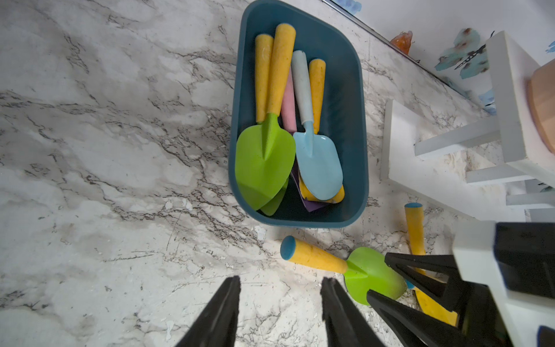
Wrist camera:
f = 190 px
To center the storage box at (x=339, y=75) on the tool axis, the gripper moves nine centimetres right and eight centimetres up.
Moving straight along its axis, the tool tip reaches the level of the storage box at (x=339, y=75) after twenty-seven centimetres.
